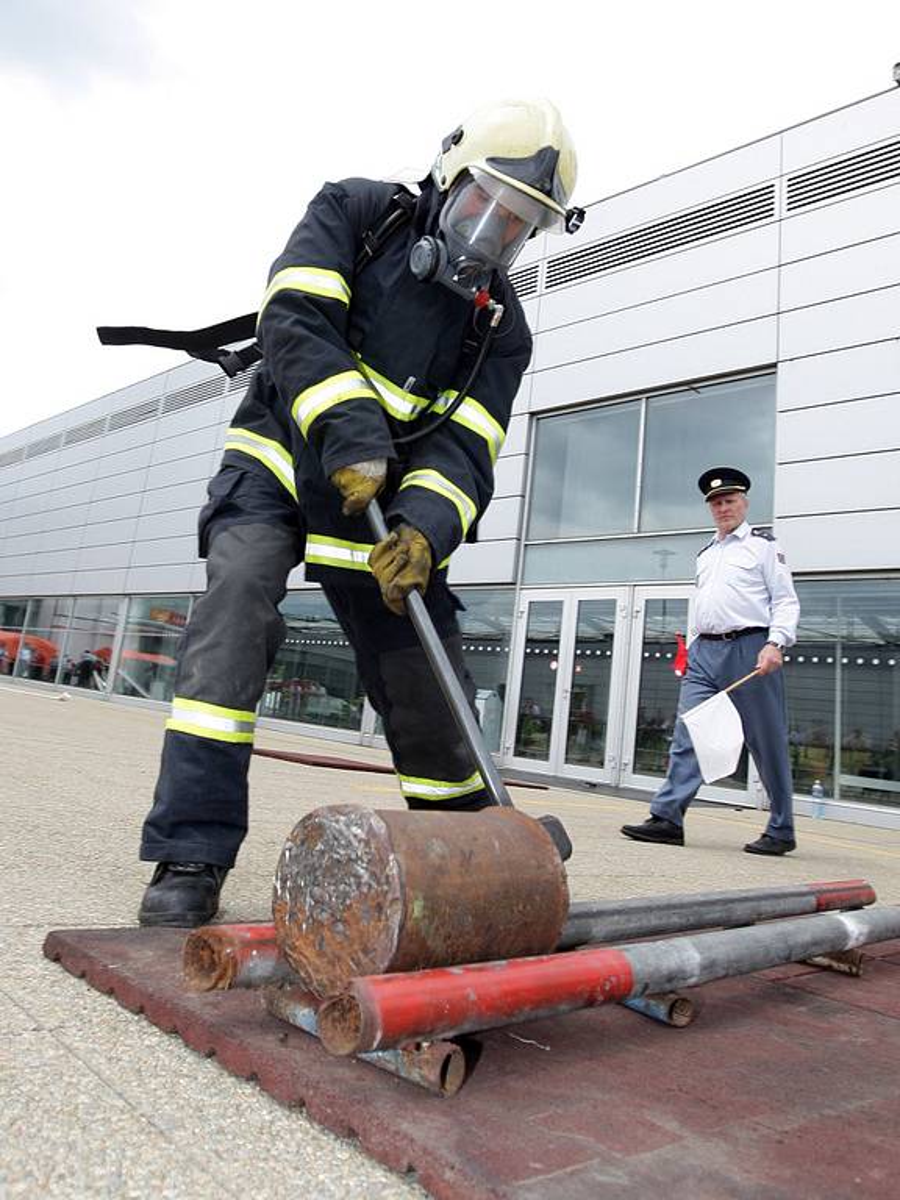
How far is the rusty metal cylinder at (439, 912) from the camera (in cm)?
104.4
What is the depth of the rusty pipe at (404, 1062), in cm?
91.5
